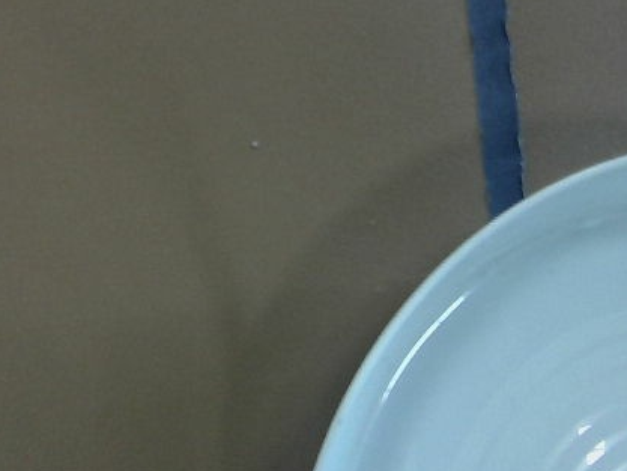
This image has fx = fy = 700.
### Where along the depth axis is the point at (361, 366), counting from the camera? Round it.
15 centimetres

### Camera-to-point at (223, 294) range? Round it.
15 centimetres

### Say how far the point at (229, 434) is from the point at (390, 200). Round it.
6 centimetres

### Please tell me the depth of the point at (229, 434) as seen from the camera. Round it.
15 centimetres

